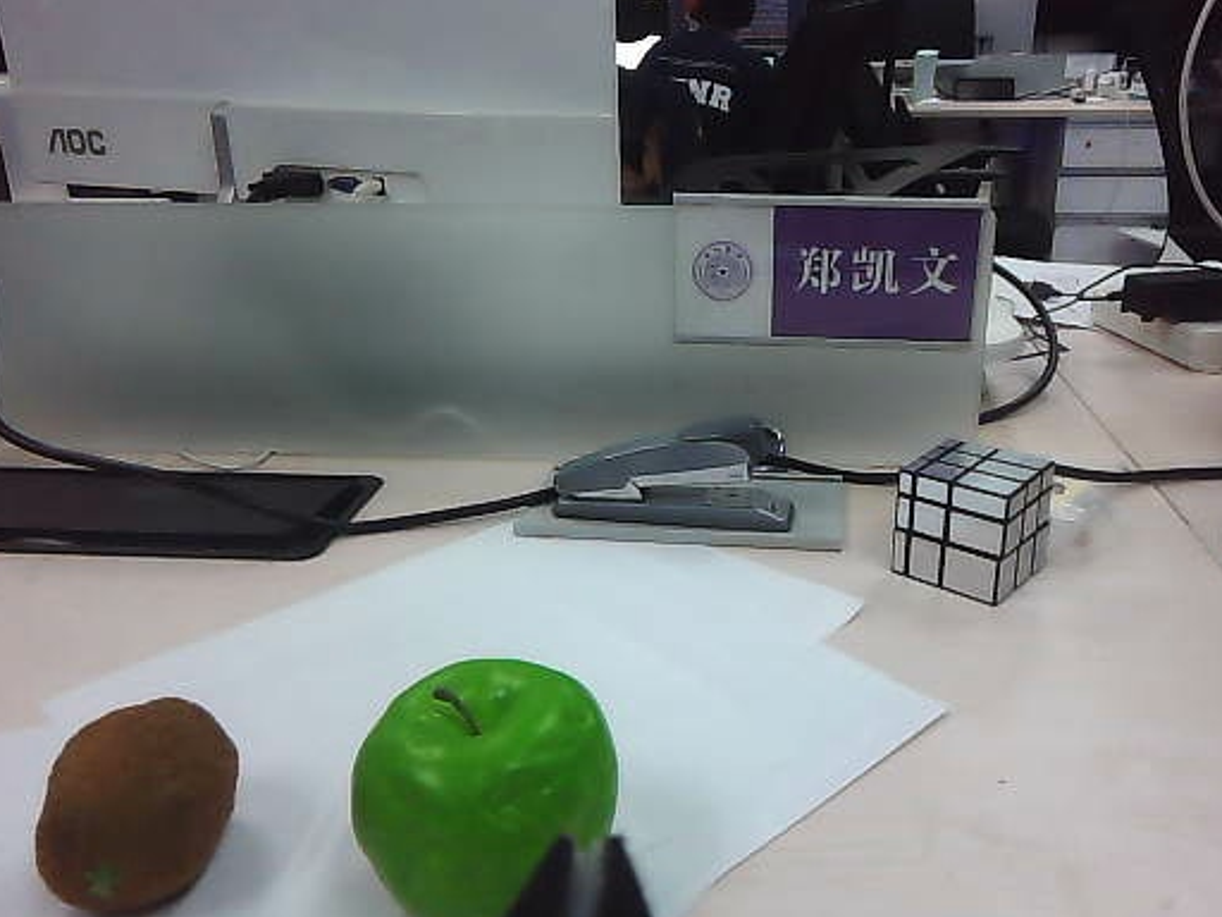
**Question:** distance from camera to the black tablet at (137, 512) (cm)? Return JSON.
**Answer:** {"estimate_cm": 62.1}

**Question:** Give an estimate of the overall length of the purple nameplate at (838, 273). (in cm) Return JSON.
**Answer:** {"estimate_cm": 18.7}

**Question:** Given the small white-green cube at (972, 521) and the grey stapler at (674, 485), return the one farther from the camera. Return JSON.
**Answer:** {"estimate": "grey stapler"}

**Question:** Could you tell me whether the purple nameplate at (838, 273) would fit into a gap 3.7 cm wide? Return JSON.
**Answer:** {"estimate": false}

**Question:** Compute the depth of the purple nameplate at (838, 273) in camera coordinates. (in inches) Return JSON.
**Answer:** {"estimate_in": 25.3}

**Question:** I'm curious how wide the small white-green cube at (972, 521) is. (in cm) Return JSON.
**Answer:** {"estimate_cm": 8.0}

